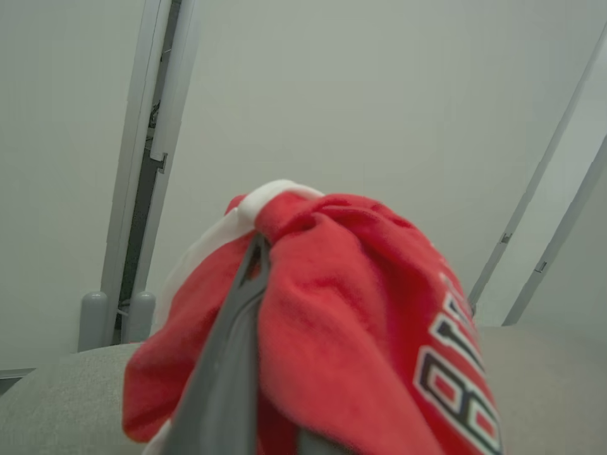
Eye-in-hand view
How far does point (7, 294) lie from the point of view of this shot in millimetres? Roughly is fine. 431
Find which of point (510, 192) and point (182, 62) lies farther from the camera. point (510, 192)
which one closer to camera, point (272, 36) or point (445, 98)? point (272, 36)
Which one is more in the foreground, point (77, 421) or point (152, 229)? point (77, 421)
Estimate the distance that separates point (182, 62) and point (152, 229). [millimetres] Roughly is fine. 264
